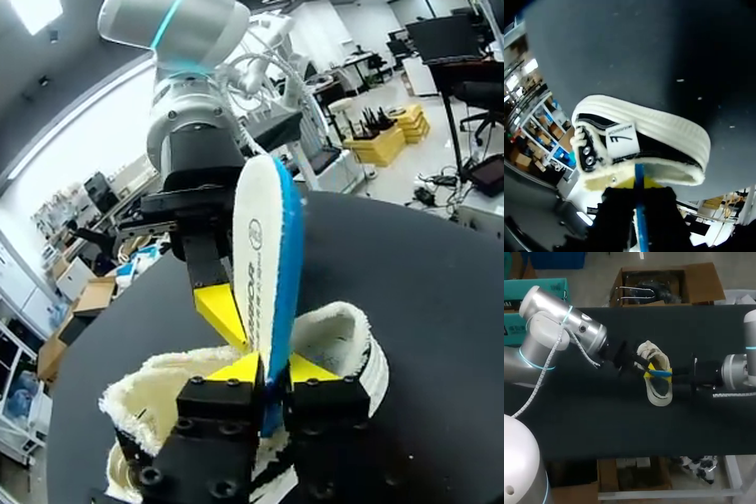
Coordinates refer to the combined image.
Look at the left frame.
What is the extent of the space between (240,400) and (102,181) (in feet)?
14.90

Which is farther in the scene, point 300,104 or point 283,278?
point 300,104

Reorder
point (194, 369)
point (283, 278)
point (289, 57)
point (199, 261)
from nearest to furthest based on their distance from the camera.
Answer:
point (283, 278), point (194, 369), point (199, 261), point (289, 57)

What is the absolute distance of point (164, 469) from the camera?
0.05 meters

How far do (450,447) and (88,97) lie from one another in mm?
4940

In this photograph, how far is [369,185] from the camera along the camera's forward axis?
179.7cm

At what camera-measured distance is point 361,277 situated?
0.23 metres

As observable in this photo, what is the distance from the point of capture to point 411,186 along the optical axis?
1.51 meters

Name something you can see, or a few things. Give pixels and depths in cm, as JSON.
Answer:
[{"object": "insole", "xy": [267, 254], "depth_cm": 9.3}]

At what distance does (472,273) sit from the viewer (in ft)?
0.52

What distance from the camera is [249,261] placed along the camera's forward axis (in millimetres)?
110

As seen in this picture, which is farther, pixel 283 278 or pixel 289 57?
pixel 289 57

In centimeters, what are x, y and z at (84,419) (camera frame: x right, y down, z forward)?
(-26.1, 24.8, 28.3)

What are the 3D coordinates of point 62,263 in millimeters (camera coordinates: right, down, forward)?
(-2907, 149, 3295)

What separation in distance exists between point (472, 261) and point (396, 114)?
2.42 metres

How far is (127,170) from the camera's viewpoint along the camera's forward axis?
13.018 feet

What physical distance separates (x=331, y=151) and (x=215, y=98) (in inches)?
66.28

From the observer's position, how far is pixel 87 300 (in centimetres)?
117.5
